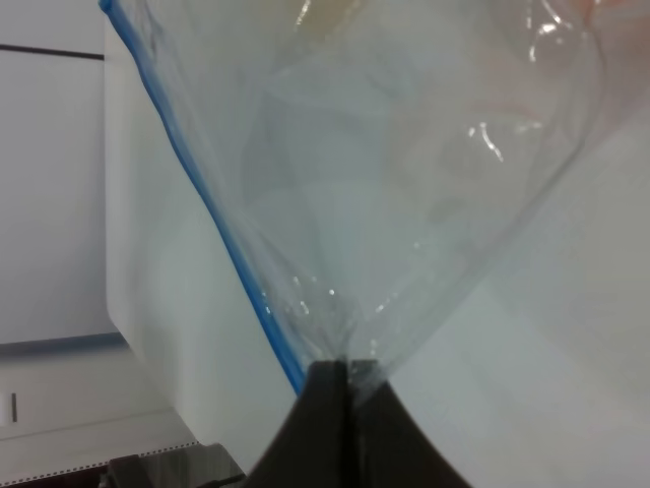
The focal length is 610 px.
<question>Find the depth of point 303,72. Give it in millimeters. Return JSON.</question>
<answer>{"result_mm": 347}</answer>
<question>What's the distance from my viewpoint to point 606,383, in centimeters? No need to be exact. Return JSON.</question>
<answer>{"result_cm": 20}</answer>
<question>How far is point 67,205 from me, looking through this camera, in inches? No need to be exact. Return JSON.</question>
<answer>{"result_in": 29}</answer>
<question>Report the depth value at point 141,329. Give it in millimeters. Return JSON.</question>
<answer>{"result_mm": 641}</answer>
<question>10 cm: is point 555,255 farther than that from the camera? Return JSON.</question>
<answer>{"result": true}</answer>
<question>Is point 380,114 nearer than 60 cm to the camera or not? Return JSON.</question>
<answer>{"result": true}</answer>
